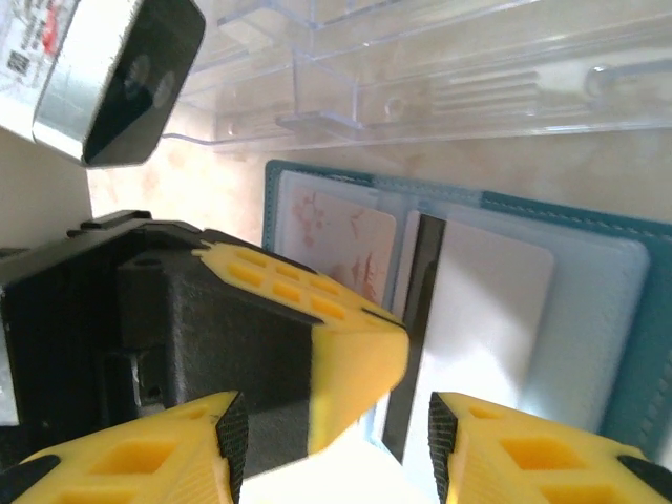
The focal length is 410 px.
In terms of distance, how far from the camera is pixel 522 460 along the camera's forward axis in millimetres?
71

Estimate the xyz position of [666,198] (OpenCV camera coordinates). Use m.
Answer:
(0.078, -0.014, 0.096)

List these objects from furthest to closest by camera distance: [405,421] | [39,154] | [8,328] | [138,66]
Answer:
[405,421] > [39,154] > [138,66] > [8,328]

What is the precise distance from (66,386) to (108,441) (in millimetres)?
20

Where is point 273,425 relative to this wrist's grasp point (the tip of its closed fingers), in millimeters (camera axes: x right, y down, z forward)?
(-16, 6, 7)

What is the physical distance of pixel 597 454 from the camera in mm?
63

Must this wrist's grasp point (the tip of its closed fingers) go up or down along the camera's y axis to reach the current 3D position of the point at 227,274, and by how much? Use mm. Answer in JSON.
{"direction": "up", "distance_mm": 31}

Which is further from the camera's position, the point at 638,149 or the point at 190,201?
the point at 190,201

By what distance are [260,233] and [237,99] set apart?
0.225ft

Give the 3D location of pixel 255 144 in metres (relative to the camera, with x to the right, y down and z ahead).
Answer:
(-0.039, -0.054, 0.200)

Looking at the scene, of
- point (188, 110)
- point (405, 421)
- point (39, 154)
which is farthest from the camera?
point (188, 110)

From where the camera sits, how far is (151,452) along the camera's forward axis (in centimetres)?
7.1

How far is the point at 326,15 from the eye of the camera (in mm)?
161

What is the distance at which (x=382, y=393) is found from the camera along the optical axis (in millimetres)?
120

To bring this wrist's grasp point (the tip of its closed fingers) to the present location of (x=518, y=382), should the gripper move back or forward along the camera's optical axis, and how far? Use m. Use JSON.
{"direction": "forward", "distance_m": 0.031}

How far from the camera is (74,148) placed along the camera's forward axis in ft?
0.285

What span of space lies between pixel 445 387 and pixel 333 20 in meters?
0.141

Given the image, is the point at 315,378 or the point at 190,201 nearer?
the point at 315,378

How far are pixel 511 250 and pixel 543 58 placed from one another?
5.3cm

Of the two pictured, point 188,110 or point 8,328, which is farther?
point 188,110

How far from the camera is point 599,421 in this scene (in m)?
0.110

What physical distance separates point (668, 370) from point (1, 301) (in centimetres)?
13.9

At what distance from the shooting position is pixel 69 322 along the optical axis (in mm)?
80

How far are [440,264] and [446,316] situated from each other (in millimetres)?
18

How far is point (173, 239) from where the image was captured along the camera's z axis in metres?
0.116

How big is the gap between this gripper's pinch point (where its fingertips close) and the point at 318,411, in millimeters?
9

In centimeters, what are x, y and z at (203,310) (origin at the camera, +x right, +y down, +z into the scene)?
(-3.0, 1.2, 9.2)
